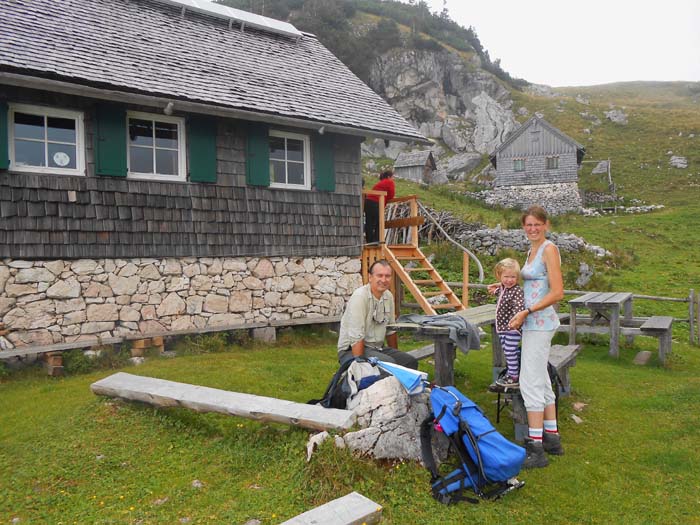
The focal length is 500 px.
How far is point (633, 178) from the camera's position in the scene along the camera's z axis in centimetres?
4084

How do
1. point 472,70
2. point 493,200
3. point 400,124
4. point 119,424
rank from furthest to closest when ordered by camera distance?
point 472,70 → point 493,200 → point 400,124 → point 119,424

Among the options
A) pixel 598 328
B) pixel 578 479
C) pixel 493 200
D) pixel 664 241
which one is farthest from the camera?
pixel 493 200

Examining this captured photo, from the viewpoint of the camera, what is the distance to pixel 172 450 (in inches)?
167

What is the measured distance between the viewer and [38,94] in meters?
7.39

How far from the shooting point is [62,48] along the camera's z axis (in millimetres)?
7934

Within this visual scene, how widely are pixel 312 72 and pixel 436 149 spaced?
45.3 meters

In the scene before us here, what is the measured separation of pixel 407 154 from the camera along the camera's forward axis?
44562 mm

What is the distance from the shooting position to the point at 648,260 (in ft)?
62.1

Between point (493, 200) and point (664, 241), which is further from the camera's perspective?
point (493, 200)

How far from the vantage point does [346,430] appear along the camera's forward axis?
3.73 metres

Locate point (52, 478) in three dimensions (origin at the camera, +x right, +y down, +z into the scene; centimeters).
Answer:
(-227, 165, 383)

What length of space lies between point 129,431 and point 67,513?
1.19 meters

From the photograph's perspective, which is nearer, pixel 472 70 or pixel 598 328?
pixel 598 328

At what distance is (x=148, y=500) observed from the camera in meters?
3.51

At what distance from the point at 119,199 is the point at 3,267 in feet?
6.11

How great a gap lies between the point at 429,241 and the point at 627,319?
9.09m

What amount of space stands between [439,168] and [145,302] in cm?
4376

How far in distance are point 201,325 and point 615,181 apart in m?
40.6

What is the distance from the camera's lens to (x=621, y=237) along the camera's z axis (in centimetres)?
2345

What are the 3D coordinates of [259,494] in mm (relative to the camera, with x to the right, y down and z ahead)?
(-636, 1631, 3521)

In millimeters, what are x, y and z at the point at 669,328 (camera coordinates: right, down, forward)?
(5116, 1057, 8023)

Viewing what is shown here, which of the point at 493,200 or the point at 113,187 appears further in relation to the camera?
the point at 493,200
